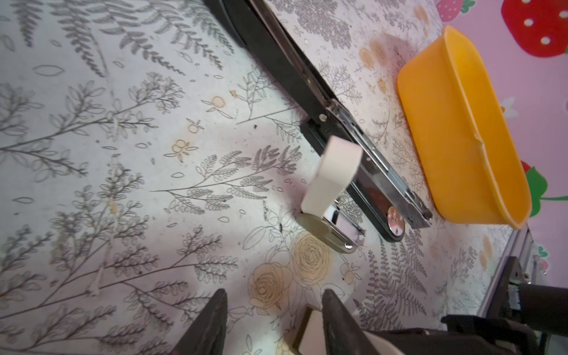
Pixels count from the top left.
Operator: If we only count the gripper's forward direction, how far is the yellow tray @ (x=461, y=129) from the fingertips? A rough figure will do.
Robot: That'd be 0.16 metres.
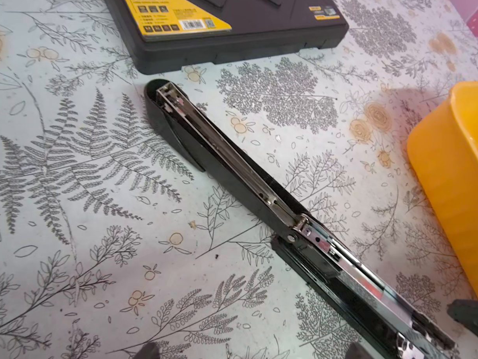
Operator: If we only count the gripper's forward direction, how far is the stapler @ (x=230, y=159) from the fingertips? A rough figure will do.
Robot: That'd be 0.12 metres.
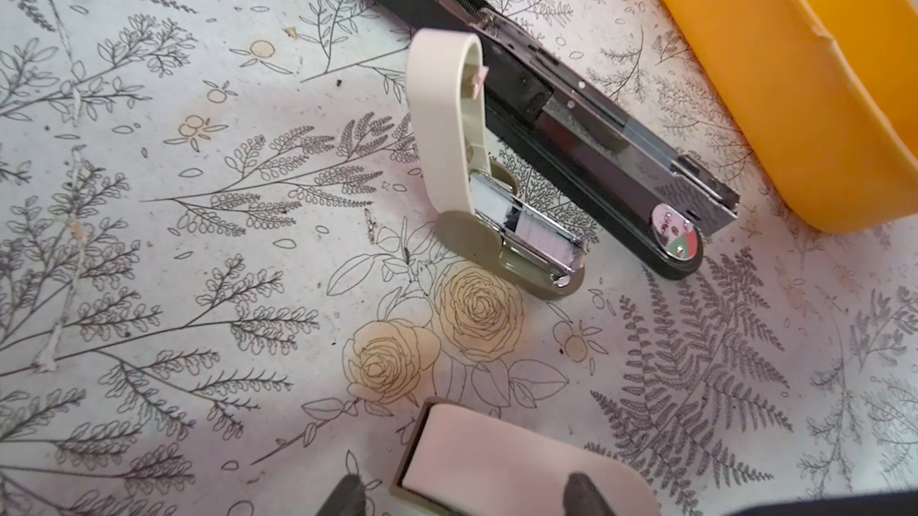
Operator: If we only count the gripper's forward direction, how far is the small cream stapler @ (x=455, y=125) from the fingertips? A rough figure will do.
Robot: That'd be 0.06 metres.
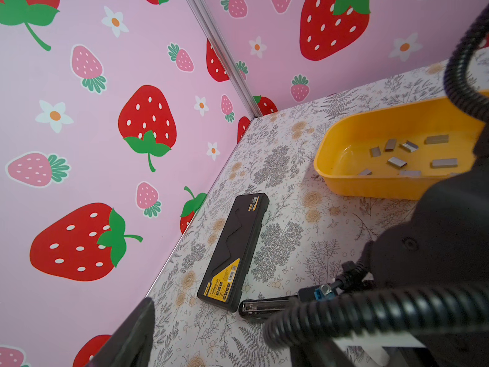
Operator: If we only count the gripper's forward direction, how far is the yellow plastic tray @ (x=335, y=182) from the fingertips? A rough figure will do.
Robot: That'd be 0.27 metres.
